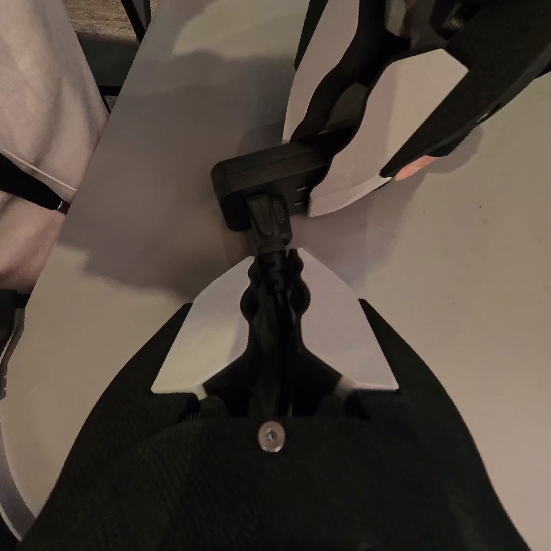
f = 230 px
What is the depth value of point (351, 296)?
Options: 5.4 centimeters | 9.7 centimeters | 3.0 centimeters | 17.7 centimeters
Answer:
9.7 centimeters
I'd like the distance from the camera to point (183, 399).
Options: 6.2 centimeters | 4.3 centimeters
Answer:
6.2 centimeters
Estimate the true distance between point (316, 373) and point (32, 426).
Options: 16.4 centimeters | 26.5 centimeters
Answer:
16.4 centimeters
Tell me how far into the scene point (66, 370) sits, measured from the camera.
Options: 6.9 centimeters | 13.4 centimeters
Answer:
13.4 centimeters
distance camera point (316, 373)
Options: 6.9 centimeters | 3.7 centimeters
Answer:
6.9 centimeters
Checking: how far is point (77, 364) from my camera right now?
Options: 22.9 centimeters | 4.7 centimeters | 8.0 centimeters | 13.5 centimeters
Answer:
13.5 centimeters
